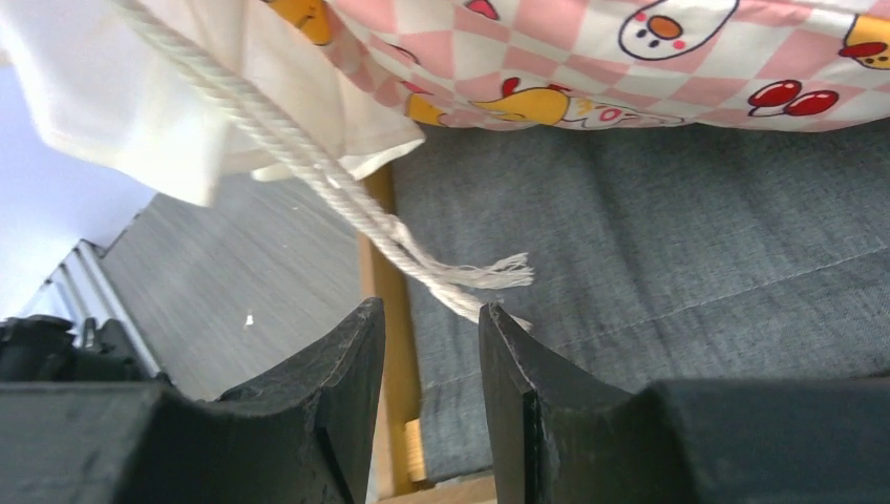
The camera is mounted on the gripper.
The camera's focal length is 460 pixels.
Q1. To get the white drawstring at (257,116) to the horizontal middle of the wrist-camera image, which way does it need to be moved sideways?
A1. right

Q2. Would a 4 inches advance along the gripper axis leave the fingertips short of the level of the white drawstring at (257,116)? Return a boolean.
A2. false

